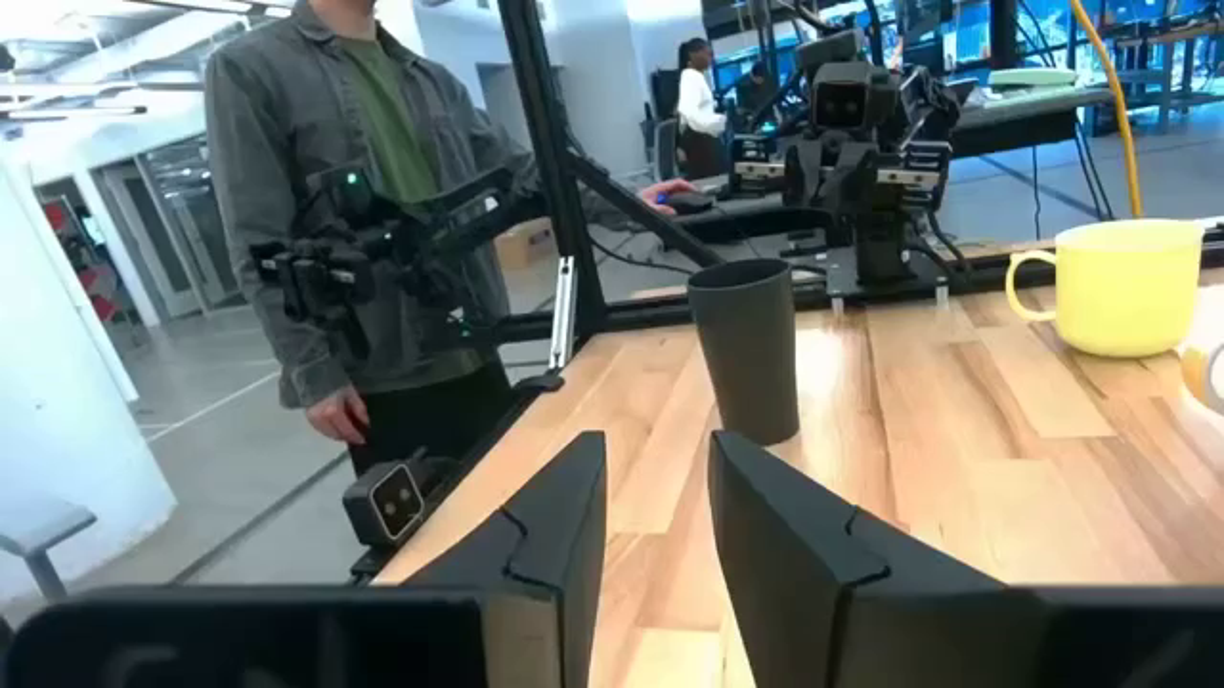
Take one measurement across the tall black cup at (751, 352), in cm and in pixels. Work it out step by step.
Real span ≈ 6.5 cm
Opposite edges: (706, 357), (794, 348)
Apparent span = sqrt((794 - 706)^2 + (357 - 348)^2) = 88 px
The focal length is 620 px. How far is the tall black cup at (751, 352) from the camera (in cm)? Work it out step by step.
Distance from the camera = focal length * real span / apparent span = 620 * 6.5 / 88 = 45.8 cm
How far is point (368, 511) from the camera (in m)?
0.423
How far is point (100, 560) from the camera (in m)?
2.331
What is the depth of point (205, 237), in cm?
463.5
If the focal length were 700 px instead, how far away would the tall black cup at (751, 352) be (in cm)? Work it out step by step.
Distance from the camera = focal length * real span / apparent span = 700 * 6.5 / 88 = 51.7 cm
